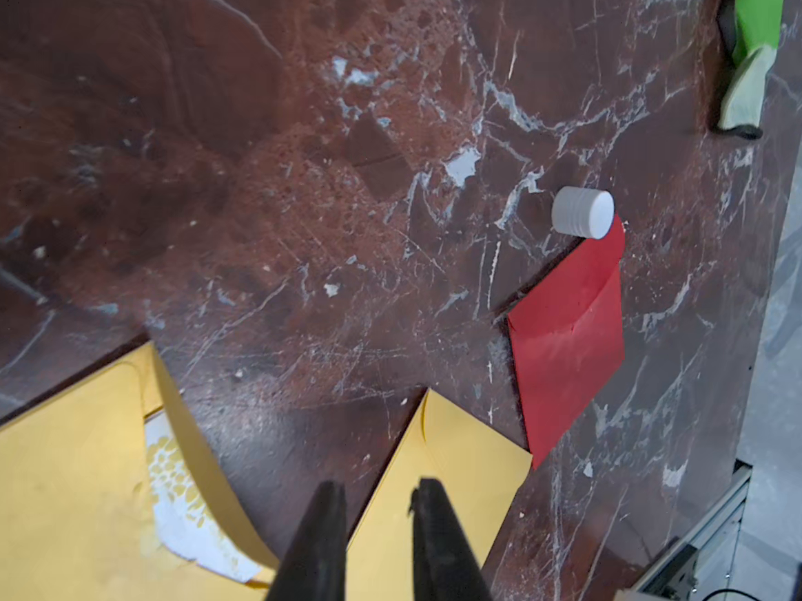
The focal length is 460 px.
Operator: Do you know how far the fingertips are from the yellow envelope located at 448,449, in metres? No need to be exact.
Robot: Something like 0.14 metres.
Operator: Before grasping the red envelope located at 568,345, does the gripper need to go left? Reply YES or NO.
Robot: NO
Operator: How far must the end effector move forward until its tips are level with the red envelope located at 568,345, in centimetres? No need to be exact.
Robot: The red envelope located at 568,345: 15 centimetres.
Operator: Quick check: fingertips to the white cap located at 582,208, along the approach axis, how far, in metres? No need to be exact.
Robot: About 0.16 metres.
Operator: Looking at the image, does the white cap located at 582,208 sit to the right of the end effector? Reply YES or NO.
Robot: YES
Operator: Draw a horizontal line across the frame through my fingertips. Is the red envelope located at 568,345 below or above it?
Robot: The red envelope located at 568,345 appears above the fingertips in the frame.
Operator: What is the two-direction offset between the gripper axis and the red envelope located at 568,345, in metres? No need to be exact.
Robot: Move the gripper 0.11 metres right and 0.09 metres down.
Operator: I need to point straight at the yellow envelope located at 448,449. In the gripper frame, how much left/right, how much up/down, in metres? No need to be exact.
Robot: Shift 0.03 metres right and 0.09 metres down.
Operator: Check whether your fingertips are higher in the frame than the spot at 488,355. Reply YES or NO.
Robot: NO.
